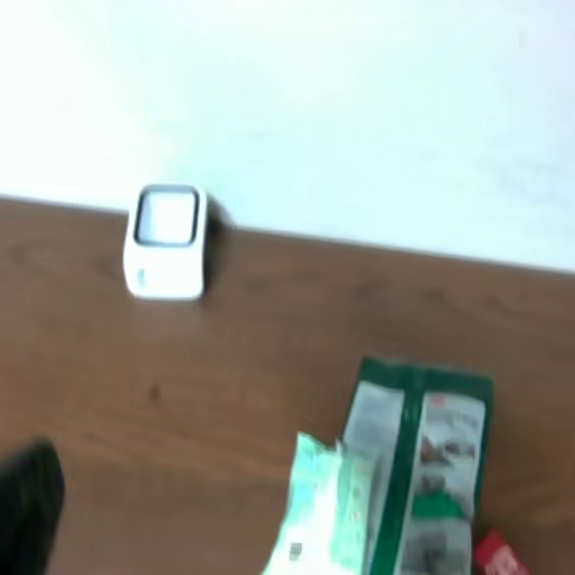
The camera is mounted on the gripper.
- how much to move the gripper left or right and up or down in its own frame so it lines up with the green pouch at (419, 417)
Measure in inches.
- You'd move 4.1 in right and 10.2 in down.
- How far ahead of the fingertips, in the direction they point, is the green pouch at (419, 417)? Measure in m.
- About 0.338 m, forward only.
